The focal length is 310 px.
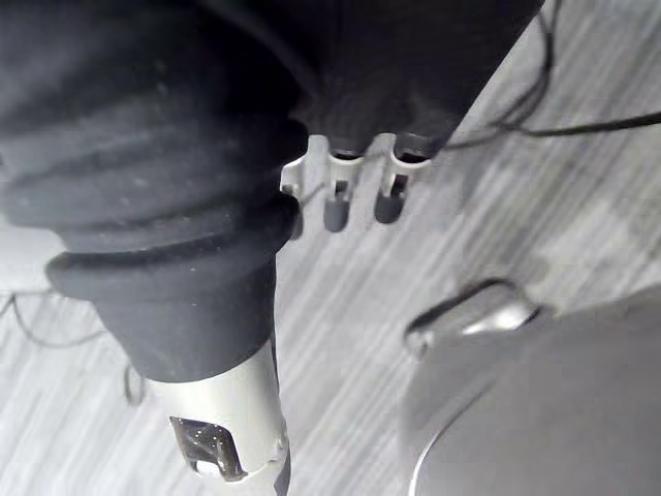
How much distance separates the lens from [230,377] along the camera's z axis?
73 millimetres

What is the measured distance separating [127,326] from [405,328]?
0.524 meters

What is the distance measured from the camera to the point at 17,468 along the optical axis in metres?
0.800

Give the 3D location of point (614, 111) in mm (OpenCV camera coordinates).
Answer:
(434, -221, 453)

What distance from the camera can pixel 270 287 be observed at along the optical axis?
0.076 metres

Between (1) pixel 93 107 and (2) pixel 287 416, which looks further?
(2) pixel 287 416

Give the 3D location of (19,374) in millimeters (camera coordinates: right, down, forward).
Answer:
(-799, 303, 814)

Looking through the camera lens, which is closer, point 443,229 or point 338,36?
point 338,36

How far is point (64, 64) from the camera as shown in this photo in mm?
37

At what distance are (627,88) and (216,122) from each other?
66.3 centimetres

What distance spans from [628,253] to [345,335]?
0.444m

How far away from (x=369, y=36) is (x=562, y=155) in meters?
0.541

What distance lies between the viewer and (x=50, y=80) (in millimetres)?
38

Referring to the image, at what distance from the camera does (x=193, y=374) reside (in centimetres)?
7.0

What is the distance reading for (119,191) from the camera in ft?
0.147

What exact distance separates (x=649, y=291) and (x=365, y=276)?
1.298 feet

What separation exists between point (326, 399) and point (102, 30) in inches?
24.09

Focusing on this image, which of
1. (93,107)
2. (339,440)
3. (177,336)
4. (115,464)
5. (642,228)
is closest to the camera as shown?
(93,107)

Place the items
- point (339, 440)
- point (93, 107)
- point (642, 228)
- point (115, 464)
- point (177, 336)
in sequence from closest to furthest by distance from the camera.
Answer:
point (93, 107)
point (177, 336)
point (642, 228)
point (339, 440)
point (115, 464)

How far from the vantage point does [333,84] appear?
81 millimetres

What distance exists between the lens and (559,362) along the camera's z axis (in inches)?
6.63

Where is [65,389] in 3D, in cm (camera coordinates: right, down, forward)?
(-62.9, 31.7, 76.4)
